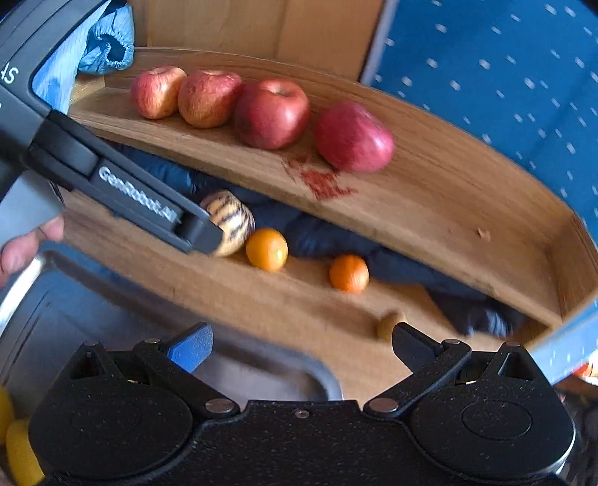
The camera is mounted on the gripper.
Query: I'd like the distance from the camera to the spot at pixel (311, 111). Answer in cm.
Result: 25.1 cm
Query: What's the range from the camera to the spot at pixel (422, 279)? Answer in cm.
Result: 24.7 cm
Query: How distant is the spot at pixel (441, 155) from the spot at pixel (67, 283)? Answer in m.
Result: 0.369 m
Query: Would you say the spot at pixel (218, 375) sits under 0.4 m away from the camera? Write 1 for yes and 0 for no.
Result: 1
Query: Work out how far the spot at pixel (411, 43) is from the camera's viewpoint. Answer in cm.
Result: 18.2 cm
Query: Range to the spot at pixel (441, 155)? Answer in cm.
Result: 23.9 cm
